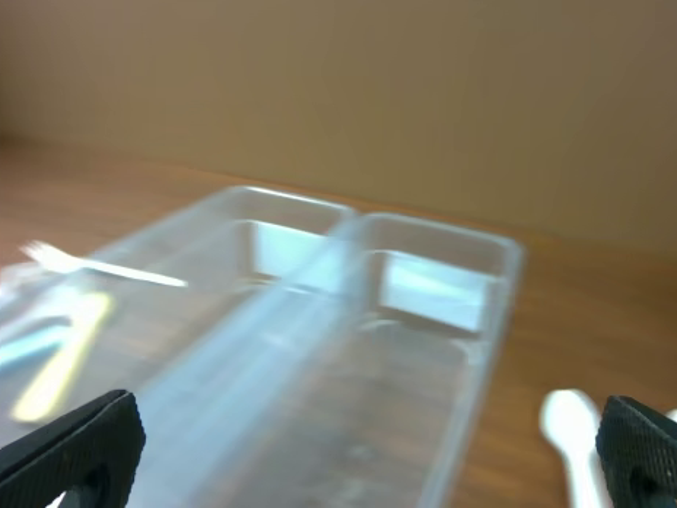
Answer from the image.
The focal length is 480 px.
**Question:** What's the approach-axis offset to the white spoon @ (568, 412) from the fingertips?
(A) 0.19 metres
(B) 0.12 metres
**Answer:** (A)

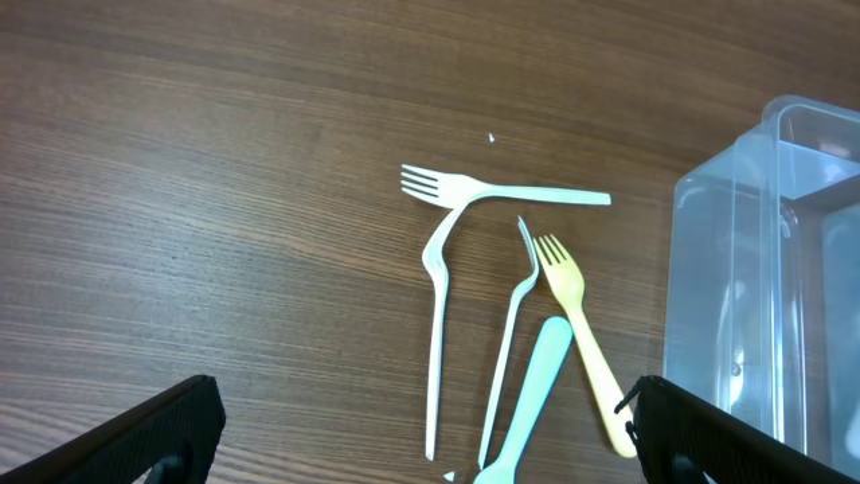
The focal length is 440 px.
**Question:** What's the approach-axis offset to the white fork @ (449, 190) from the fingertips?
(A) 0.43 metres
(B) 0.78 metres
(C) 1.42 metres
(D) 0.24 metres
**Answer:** (D)

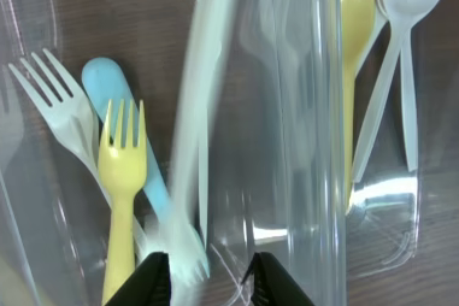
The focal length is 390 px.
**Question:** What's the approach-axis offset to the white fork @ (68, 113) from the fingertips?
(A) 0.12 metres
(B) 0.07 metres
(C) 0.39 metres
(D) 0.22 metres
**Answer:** (A)

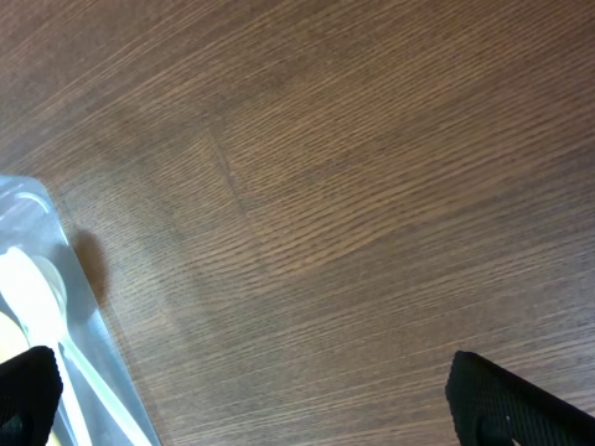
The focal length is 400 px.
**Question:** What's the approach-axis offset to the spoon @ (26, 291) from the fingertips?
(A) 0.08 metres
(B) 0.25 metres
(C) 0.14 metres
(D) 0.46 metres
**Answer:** (C)

